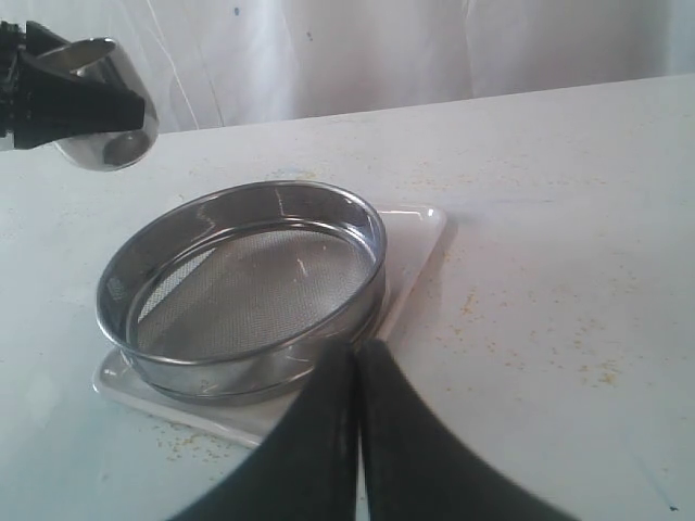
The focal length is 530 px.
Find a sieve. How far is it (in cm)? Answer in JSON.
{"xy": [223, 301], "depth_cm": 42.4}
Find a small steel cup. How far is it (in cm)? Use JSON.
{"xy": [110, 151], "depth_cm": 29.5}
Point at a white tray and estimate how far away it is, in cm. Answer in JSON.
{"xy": [414, 227], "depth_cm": 46.5}
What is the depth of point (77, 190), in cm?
68.4
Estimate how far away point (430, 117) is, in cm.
66.2
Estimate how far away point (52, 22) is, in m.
0.834
